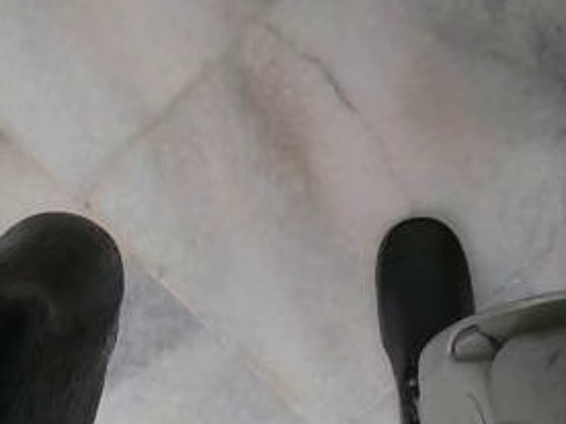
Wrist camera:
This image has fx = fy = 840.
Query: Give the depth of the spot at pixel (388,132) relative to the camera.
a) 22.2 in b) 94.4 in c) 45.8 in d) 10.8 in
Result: a
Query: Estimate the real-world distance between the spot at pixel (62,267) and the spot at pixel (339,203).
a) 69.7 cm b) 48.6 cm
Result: b
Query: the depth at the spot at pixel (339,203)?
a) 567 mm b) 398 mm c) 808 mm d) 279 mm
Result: a
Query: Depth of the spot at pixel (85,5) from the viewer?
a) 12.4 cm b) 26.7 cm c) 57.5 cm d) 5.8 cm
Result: c
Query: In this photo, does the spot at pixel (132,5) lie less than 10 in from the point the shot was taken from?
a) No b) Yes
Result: a
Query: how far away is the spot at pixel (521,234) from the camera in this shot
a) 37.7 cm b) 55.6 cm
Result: b
